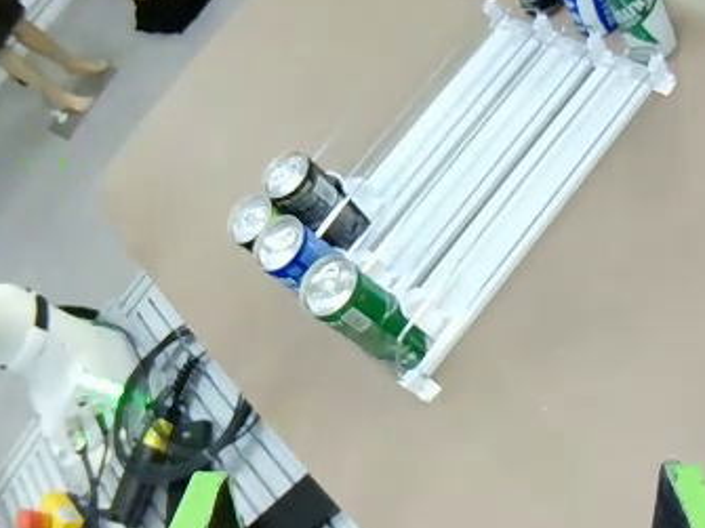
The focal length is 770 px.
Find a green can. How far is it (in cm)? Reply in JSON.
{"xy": [339, 293], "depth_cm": 57.4}
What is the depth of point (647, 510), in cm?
53.9
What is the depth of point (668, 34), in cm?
70.0
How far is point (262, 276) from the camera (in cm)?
82.5
